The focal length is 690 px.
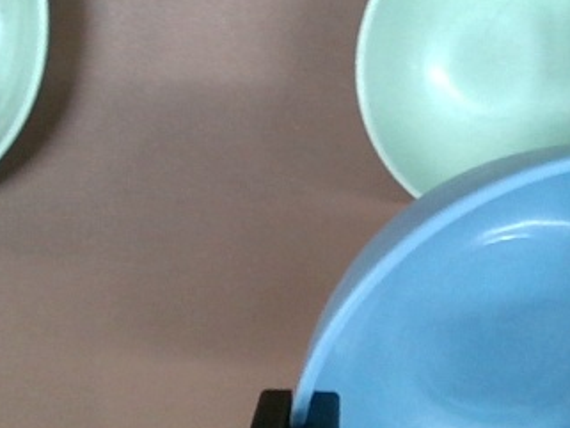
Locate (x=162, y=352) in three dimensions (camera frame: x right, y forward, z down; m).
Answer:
(-0.063, 0.364, 0.071)

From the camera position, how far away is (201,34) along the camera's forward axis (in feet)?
1.04

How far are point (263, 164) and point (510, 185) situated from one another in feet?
0.70

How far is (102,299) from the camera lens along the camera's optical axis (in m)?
0.36

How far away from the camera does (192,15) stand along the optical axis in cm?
31.5

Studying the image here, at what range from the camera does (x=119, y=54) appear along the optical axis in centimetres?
32.2

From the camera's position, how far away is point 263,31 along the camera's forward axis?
31.5 centimetres

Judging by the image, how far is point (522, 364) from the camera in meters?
0.19

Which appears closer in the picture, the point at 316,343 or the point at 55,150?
the point at 316,343

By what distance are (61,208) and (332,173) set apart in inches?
5.28

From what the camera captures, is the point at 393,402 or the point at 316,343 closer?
the point at 316,343

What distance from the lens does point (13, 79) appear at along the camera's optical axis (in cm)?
32.2

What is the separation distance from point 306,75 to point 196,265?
0.11m

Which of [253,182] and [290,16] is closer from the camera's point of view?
[290,16]

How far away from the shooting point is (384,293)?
18.1 centimetres

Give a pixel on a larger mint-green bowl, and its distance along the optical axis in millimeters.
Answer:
[531,29], 294 millimeters

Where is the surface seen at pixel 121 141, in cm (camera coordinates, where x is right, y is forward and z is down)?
(-7.7, 33.4, -3.5)

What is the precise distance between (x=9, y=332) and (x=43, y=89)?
0.422 ft
